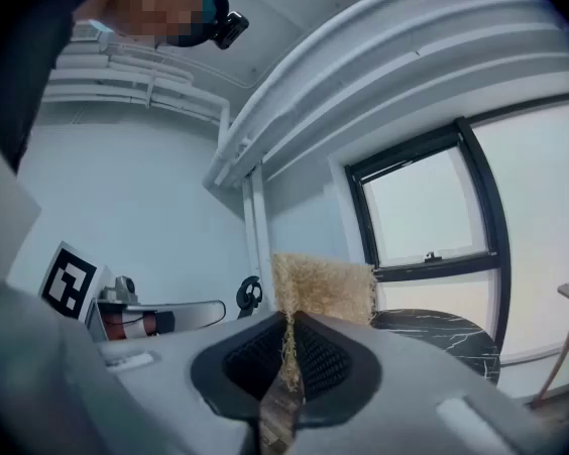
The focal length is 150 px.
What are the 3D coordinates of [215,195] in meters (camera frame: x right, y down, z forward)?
(-0.733, -0.345, 1.537)

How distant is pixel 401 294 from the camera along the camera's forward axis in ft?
2.923

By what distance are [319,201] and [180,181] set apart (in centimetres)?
132.8

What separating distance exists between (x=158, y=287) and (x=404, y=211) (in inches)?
77.52

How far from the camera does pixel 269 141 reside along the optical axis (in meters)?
1.020

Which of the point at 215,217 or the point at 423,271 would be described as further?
the point at 215,217

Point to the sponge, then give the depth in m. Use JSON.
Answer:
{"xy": [323, 289], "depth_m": 0.100}

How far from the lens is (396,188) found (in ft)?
3.078

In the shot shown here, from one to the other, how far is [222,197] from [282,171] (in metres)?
0.714

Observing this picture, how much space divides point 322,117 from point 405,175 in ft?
2.335

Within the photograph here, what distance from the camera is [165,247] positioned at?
43.88 inches

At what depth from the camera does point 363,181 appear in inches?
42.37

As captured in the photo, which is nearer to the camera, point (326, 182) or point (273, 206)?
point (326, 182)

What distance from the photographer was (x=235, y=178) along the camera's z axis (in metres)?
1.445

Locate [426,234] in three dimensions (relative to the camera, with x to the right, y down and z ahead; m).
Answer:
(0.965, 0.040, 0.802)

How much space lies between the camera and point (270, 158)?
132.2 centimetres

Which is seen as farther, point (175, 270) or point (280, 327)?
point (175, 270)

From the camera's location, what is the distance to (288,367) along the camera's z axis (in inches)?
3.61
